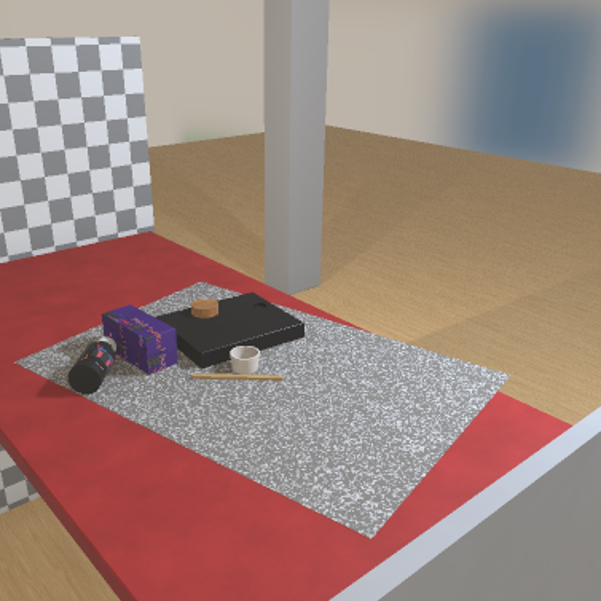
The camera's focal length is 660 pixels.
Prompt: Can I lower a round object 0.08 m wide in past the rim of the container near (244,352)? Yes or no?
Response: no

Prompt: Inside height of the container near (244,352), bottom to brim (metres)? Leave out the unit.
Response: 0.02

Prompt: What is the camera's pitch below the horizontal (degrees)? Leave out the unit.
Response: 23

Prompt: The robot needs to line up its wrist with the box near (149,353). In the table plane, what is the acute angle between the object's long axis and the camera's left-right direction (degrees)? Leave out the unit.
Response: 44

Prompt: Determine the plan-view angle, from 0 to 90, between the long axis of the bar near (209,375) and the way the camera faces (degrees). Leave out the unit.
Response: 90

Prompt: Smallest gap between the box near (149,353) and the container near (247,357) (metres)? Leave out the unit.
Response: 0.08

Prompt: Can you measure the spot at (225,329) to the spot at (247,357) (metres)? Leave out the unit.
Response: 0.07

